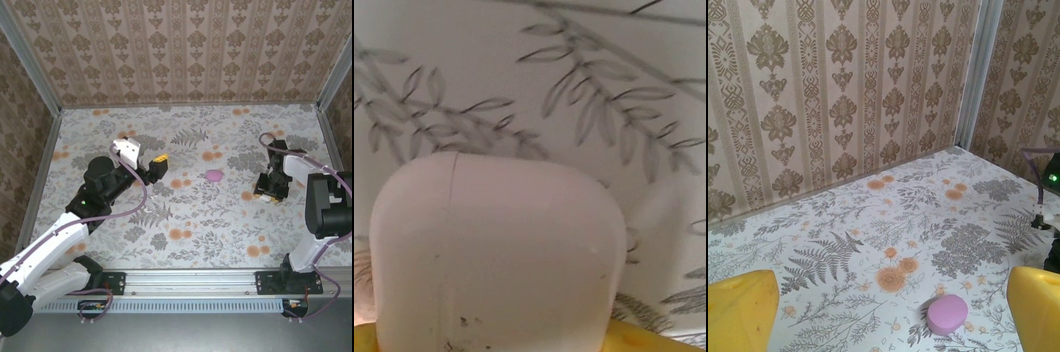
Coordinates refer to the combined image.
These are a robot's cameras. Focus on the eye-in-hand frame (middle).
Is the white charging case seen at [494, 281] less than 5 centimetres from the gripper's fingertips? Reply YES or NO.
YES
